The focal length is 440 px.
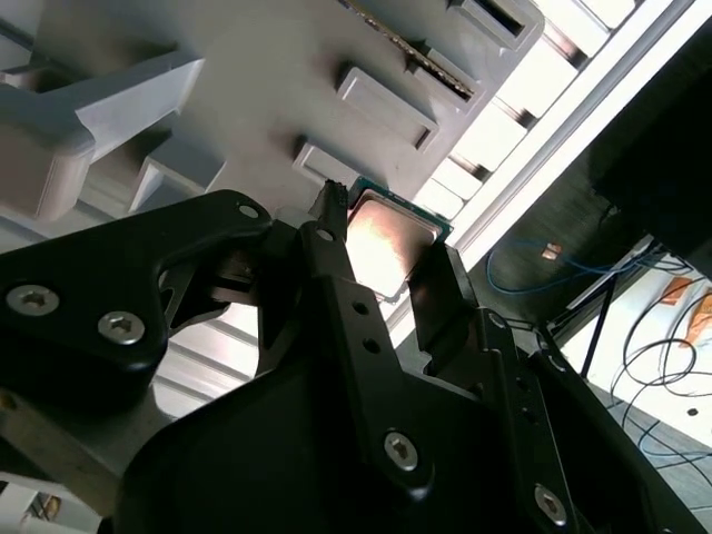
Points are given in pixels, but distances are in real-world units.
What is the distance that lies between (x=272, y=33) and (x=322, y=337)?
19.7 cm

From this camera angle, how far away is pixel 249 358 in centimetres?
35.3

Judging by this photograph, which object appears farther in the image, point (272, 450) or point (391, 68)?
point (391, 68)

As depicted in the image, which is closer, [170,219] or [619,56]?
[170,219]

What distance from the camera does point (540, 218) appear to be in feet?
4.05

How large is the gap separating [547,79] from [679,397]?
5.300 ft

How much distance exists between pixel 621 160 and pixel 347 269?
125.6 cm

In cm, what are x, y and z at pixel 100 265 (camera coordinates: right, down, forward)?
(-4.4, 0.0, 7.6)

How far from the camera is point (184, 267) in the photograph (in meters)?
0.09

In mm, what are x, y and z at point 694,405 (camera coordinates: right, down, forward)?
(1136, 475, 1455)

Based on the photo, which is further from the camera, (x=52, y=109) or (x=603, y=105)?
(x=603, y=105)

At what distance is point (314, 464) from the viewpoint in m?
0.06

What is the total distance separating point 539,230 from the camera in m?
1.25

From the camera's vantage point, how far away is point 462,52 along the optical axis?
0.759ft

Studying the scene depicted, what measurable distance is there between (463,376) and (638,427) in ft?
6.20

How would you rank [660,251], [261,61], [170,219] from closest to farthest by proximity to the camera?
[170,219] → [261,61] → [660,251]

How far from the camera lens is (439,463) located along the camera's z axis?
7.3cm

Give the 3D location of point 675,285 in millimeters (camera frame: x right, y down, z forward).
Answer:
(866, 59, 1175)

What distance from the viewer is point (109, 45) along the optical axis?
22.7 cm

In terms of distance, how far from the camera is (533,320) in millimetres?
1444

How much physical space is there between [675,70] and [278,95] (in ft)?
3.85

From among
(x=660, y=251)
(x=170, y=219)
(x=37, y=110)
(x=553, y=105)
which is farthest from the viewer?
(x=660, y=251)

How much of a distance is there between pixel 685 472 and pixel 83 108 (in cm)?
239.6
